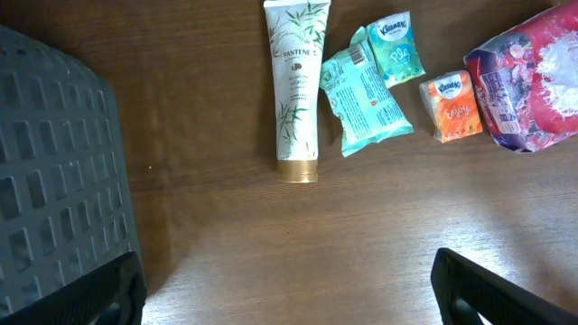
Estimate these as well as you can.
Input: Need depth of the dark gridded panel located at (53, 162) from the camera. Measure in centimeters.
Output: 23.2 centimeters
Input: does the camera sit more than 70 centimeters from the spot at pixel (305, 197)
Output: no
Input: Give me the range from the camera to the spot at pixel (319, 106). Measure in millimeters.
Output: 366 millimeters
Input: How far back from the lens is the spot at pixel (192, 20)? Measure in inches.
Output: 13.8 inches
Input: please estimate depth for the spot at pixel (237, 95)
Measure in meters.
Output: 0.364 meters
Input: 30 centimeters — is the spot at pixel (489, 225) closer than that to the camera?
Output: no
